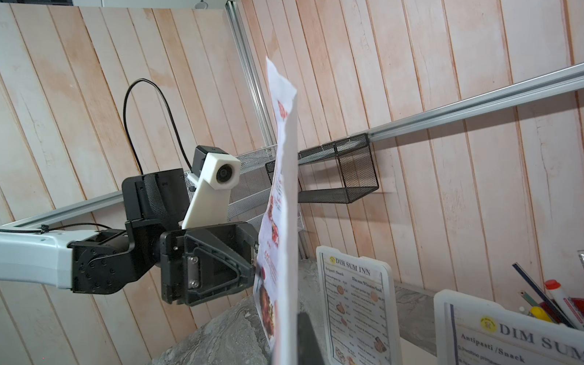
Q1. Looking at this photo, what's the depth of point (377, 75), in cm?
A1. 57.1

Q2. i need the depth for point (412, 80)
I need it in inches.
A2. 20.3

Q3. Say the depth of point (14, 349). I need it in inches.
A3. 22.5

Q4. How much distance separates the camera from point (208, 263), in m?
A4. 0.235

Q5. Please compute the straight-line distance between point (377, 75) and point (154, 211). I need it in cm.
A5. 52.8

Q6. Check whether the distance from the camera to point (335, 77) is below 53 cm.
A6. no

